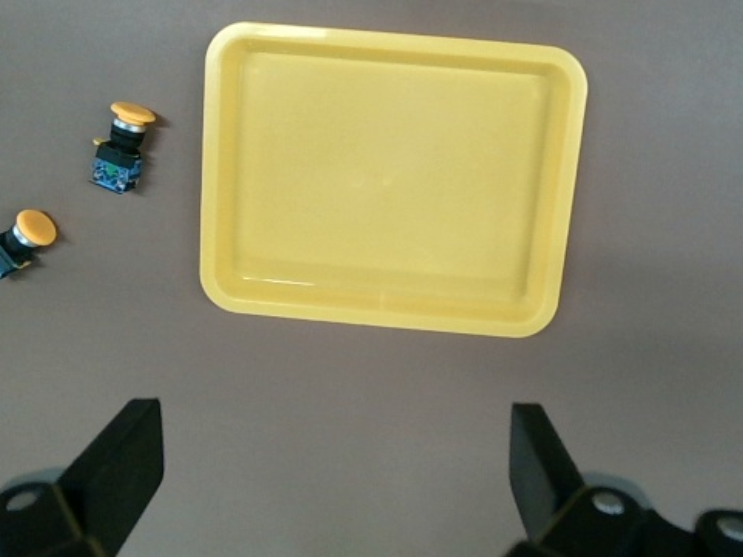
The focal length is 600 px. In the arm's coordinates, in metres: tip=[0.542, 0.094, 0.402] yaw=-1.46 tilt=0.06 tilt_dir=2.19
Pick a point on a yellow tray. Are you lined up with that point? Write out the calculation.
Yellow tray: pixel (387, 181)
Spot straight below the gripper: (389, 200)
Offset right in the picture ≈ -0.001 m
Offset up in the picture ≈ 0.018 m
Picture right, in the arm's axes = (cos(yaw), sin(yaw)) = (cos(-1.46), sin(-1.46)) = (0.111, -0.994)
Picture up, in the arm's axes = (-sin(yaw), cos(yaw)) = (0.994, 0.111)
Move = offset right · picture right + offset up · picture up = -0.001 · (0.111, -0.994) + 0.018 · (0.994, 0.111) = (0.018, 0.003) m
Goal = tip + move = (0.542, 0.094) + (0.018, 0.003) = (0.560, 0.097) m
Length of the move = √(0.018² + 0.003²) = 0.018 m
Lined up (within 0.02 m)? 0.018 < 0.02, so yes
